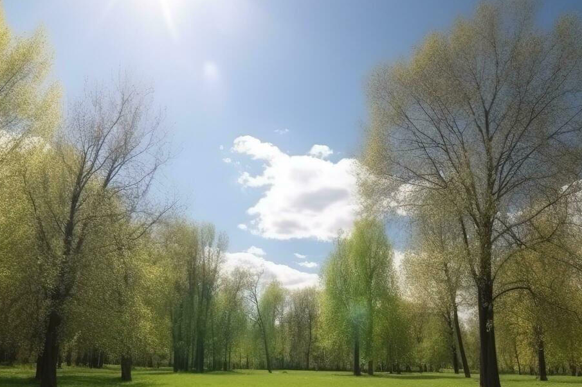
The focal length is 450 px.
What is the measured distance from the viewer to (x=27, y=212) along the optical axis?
23.5 m

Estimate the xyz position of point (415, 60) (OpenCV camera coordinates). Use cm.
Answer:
(699, -748, 2632)

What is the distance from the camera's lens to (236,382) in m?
33.0

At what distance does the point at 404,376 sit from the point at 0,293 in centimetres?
4528

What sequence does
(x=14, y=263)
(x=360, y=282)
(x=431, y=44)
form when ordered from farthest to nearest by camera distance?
1. (x=360, y=282)
2. (x=431, y=44)
3. (x=14, y=263)

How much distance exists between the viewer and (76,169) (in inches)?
1026

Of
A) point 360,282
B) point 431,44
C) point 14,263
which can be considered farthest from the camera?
point 360,282

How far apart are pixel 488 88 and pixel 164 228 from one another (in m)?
29.4

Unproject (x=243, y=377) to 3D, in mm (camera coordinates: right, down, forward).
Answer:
(-4961, 19080, 44890)

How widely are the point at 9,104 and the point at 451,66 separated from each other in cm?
2264

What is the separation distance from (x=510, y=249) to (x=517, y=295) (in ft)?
10.4

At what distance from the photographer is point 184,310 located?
56335 millimetres

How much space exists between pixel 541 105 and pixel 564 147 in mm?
2523

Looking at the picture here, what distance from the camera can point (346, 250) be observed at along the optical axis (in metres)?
59.4

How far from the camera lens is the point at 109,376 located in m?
39.5

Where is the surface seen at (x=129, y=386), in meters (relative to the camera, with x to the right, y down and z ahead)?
(-10.51, 12.61, 27.79)

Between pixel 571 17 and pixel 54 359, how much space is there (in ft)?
104

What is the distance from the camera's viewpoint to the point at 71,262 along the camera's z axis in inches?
895

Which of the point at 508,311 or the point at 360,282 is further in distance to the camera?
the point at 360,282

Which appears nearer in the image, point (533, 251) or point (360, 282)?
point (533, 251)

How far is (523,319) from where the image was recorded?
24695 millimetres

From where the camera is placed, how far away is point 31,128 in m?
21.3

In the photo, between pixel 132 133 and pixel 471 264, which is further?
pixel 132 133
